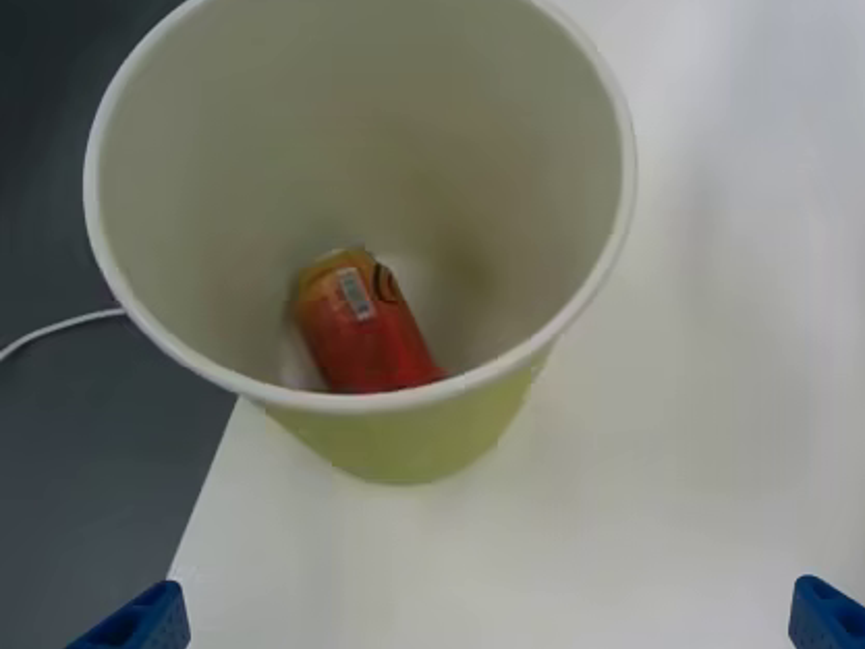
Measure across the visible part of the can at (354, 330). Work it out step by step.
Actual size ≈ 6.2 cm
Edge pixels: (312, 352), (407, 304)
Size in pixels = sqrt((407 - 312)^2 + (352 - 304)^2) = 106 px
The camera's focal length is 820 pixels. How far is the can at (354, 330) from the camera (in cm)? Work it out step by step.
Distance from the camera = focal length * actual size / size in pixels = 820 * 6.2 / 106 = 48.0 cm
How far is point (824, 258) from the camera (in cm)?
57.6
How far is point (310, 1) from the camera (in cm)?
35.3
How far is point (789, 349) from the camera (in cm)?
54.8
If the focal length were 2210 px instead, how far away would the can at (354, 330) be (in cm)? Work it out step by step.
Distance from the camera = focal length * actual size / size in pixels = 2210 * 6.2 / 106 = 129.3 cm
